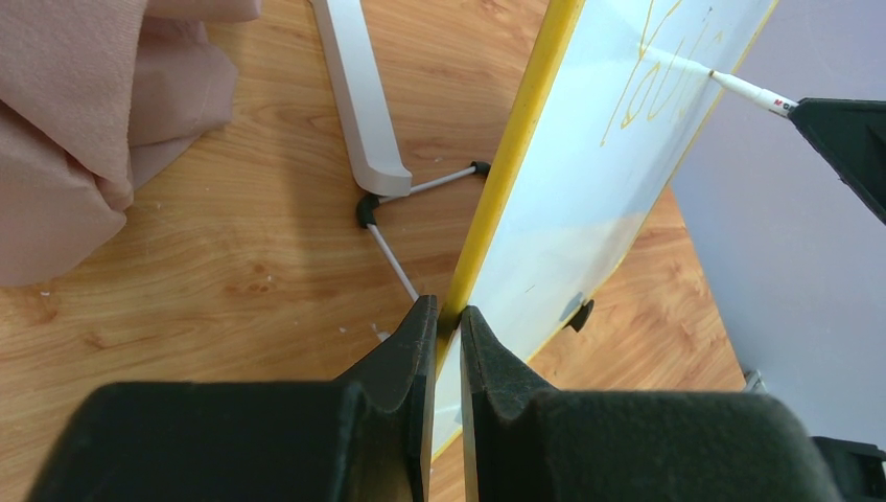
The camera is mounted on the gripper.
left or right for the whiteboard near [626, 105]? right
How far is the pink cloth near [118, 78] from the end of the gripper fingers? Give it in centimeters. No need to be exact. about 11 centimetres
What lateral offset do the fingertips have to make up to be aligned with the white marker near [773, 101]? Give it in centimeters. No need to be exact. right: 19 centimetres
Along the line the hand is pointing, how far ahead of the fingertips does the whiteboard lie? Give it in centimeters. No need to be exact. about 7 centimetres
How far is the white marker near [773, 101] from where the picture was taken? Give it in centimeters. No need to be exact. about 26 centimetres
